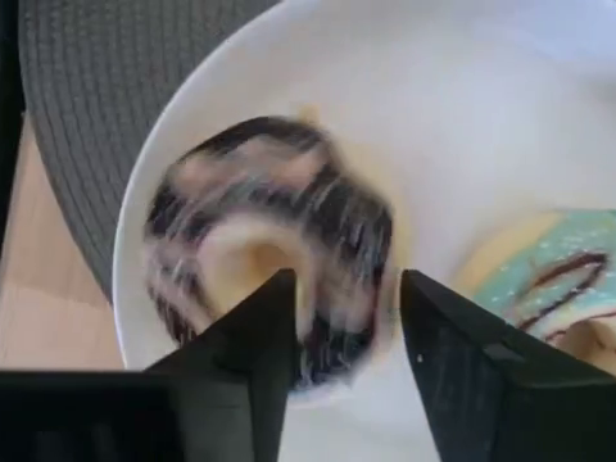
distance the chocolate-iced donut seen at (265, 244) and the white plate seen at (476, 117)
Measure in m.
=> 0.081 meters
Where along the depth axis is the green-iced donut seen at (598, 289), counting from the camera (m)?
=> 0.109 meters
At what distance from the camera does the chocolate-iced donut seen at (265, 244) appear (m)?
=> 0.111 meters
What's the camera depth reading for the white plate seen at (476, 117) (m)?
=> 0.134 meters
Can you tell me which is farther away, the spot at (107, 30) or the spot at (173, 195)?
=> the spot at (107, 30)
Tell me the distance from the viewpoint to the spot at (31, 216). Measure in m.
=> 0.162 meters
